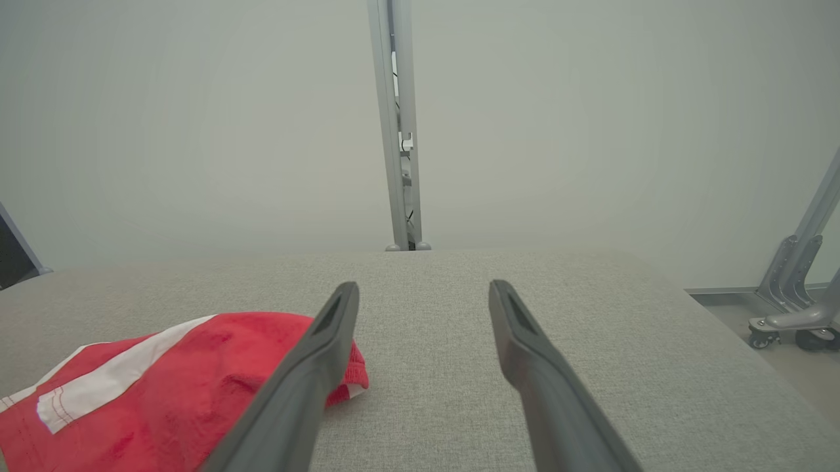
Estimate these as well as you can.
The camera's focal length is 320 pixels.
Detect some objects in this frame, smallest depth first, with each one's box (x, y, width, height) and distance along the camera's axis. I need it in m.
1. red and white cloth: [0, 312, 368, 160]; 0.219 m
2. gray metal stand: [368, 0, 63, 252]; 0.608 m

